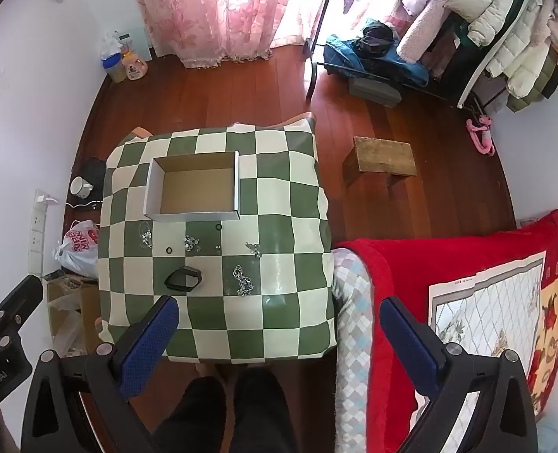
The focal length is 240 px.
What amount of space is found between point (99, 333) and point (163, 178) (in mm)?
440

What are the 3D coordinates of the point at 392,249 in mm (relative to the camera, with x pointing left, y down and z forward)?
(-279, 57, 539)

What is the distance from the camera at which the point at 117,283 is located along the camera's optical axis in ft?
1.44

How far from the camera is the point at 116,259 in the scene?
1.479 feet

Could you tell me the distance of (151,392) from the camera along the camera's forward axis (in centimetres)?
76.2

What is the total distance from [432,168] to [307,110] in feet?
2.53

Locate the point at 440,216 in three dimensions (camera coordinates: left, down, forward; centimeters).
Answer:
(-85.6, -5.5, 106.5)

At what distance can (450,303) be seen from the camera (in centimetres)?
45.8

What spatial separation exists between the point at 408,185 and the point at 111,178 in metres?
1.24

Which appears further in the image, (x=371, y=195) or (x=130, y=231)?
(x=371, y=195)

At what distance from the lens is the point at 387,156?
0.86 meters

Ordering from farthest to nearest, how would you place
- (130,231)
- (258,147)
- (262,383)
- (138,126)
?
(138,126)
(262,383)
(258,147)
(130,231)

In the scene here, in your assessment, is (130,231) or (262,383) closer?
(130,231)

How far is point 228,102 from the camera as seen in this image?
3.566 ft

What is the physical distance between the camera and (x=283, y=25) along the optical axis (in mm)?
1090

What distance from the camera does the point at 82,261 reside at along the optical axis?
726 millimetres

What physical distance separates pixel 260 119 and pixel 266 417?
117.7cm

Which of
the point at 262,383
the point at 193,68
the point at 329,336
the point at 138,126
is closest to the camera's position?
the point at 329,336

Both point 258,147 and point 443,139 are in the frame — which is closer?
point 258,147

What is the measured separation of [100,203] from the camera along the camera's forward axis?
90.4 centimetres

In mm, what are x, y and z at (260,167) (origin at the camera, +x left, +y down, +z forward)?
(39, -128, 512)

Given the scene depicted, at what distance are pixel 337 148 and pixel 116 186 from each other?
94.6 cm

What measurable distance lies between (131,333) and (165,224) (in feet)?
1.40
